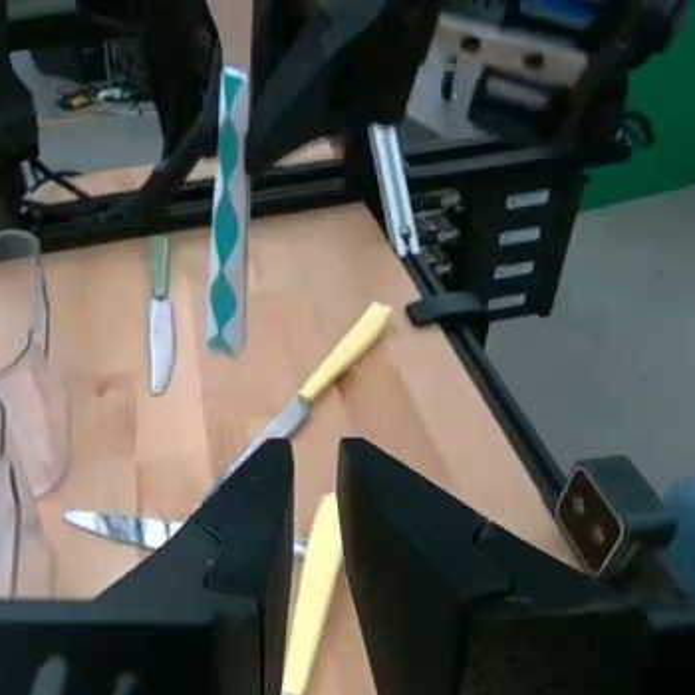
If paint floods the photo upward from the bottom, does the yellow-handled knife at (x=340, y=354) stay clear of it longer than the yellow handle at (x=306, y=596)?
(A) yes
(B) no
A
If the picture loses rows of pixels from its bottom, does the yellow-handled knife at (x=340, y=354) outlast the yellow handle at (x=306, y=596)?
(A) no
(B) yes
B
